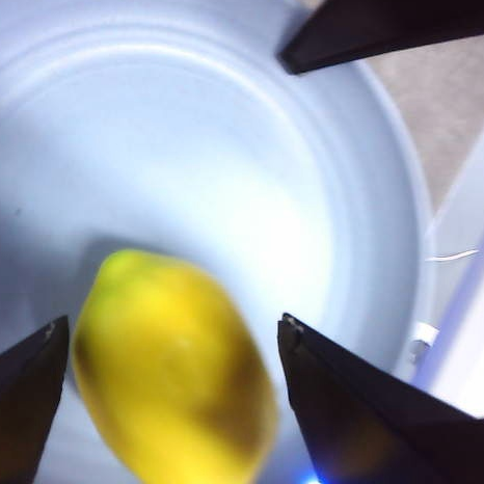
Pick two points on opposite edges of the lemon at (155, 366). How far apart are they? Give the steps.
Physical size ≈ 6.1 cm
Edge pixels: (73, 366), (265, 366)
Size in the image = 265 − 73 = 192 px
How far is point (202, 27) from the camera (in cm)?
17.8
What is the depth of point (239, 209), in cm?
18.7
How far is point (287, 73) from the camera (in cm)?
17.7
